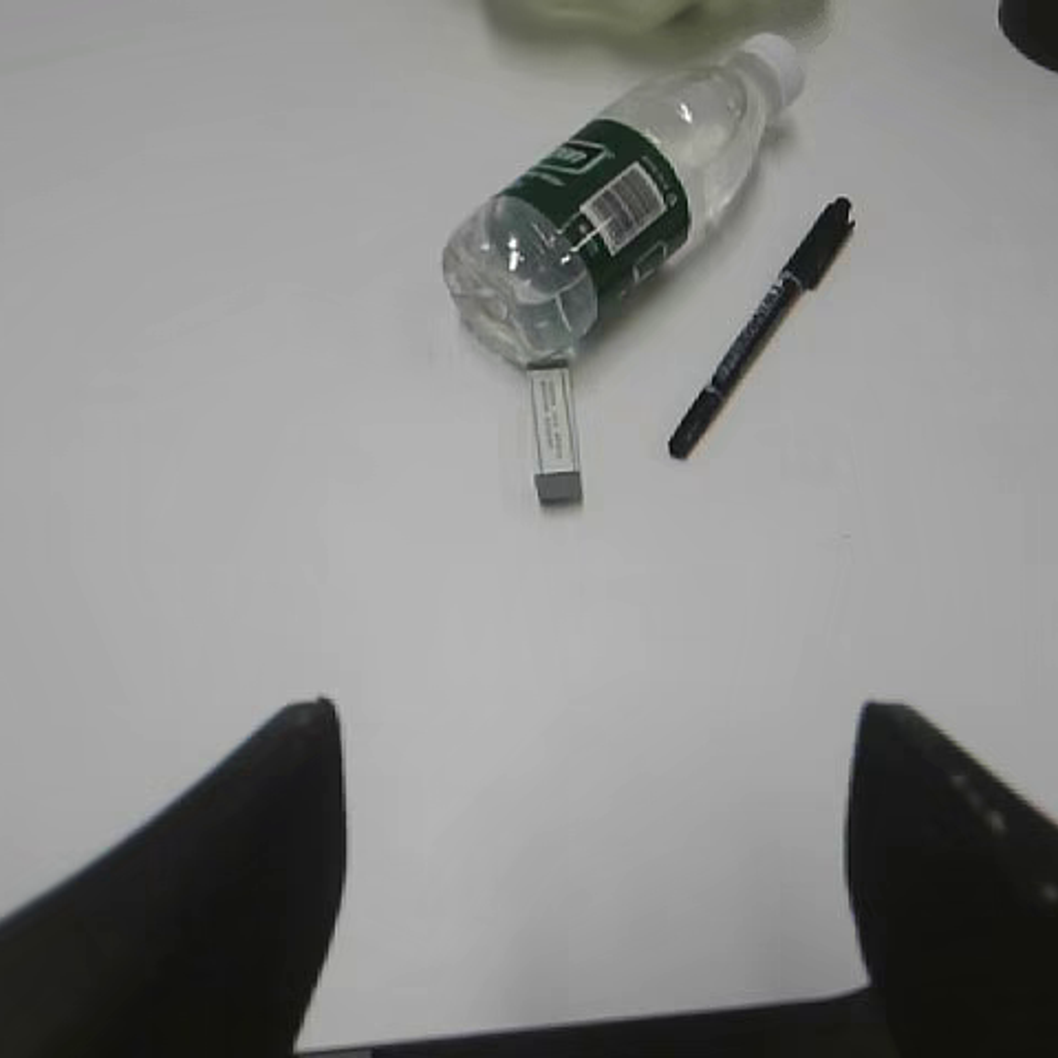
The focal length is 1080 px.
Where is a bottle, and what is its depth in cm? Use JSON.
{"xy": [644, 181], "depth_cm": 37.4}
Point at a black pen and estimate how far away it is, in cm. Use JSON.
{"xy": [829, 232], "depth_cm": 41.8}
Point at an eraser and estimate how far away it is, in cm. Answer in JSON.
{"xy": [552, 386], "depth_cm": 38.7}
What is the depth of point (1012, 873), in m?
0.083
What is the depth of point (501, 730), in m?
0.329
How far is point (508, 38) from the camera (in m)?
0.503
